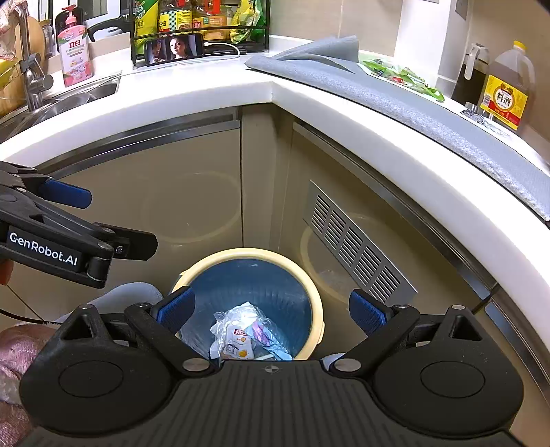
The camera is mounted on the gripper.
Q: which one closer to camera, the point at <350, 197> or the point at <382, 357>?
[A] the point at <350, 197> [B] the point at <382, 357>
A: B
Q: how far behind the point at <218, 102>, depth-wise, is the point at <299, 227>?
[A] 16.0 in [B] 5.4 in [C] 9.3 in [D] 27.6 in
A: B
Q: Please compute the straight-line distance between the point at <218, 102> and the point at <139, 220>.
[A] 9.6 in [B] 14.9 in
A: A
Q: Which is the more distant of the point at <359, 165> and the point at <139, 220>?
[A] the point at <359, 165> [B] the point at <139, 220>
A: B
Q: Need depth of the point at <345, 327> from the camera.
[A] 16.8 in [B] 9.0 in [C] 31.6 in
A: A
